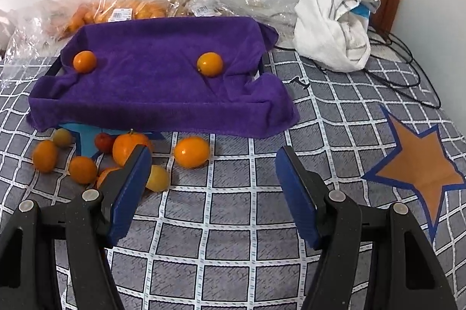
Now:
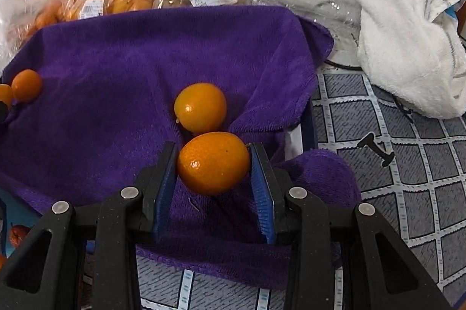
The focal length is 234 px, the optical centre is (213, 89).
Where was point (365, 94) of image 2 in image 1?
[295, 60]
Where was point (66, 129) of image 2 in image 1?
[126, 82]
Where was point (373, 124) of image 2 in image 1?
[298, 72]
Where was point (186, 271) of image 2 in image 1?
[211, 135]
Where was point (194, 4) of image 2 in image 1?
[196, 15]
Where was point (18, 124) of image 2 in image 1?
[81, 85]
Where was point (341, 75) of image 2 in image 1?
[282, 52]
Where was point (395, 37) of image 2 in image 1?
[311, 29]
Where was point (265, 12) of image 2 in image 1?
[239, 20]
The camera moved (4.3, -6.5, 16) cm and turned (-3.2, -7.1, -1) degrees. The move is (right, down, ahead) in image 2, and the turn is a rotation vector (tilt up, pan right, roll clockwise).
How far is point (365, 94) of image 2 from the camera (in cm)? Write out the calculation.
Same point in image 1: (295, 60)
Lens distortion: too large to triangulate
Depth: about 16.5 cm
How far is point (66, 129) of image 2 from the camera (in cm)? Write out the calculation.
Same point in image 1: (126, 82)
Lens distortion: too large to triangulate
Depth: about 17.5 cm
